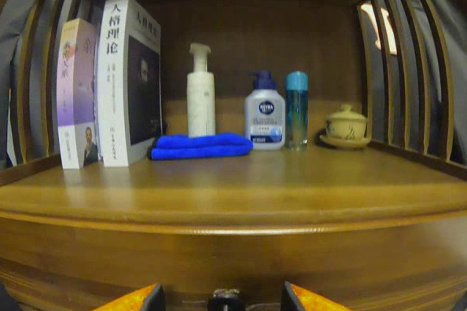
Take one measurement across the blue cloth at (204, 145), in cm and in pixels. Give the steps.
True span: about 13.2 cm
Endpoints: (151, 148), (252, 143)
Span in the image = sqrt((252 - 151)^2 + (148 - 143)^2) = 101 px
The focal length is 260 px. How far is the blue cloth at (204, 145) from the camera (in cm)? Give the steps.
Distance = focal length * true span / span in the image = 260 * 13.2 / 101 = 34.0 cm
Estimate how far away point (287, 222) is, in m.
0.154
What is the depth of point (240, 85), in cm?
45.1
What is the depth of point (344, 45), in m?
0.414
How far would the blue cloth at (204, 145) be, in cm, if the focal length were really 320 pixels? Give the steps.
Distance = focal length * true span / span in the image = 320 * 13.2 / 101 = 41.8 cm
